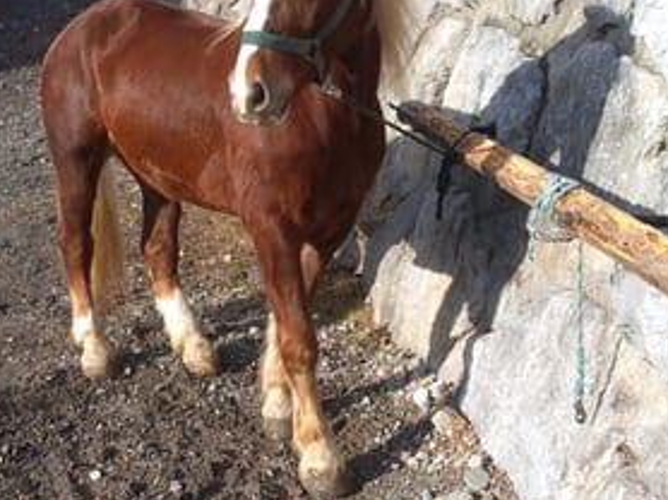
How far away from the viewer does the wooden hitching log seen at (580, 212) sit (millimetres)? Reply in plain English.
The z-distance from the camera to the wooden hitching log seen at (580, 212) is 2980 millimetres.
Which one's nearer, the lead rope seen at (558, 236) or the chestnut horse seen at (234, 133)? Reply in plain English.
Of the lead rope seen at (558, 236) and the chestnut horse seen at (234, 133), nearest the camera position is the lead rope.
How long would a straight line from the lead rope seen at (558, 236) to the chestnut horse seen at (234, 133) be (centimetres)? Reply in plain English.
The vector from the lead rope seen at (558, 236) to the chestnut horse seen at (234, 133) has a length of 110.7 centimetres.
